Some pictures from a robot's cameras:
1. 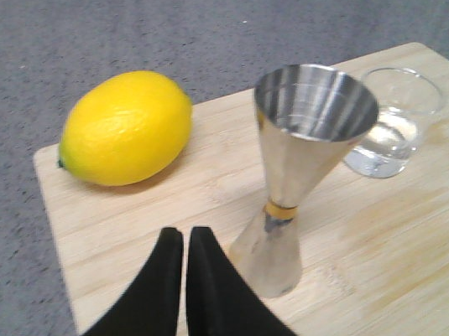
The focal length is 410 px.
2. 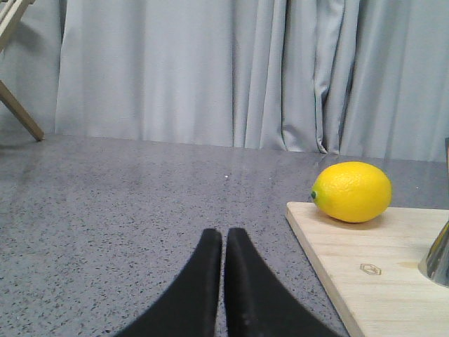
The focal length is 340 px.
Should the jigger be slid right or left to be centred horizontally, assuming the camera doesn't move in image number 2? left
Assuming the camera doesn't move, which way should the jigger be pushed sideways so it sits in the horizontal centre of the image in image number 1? left
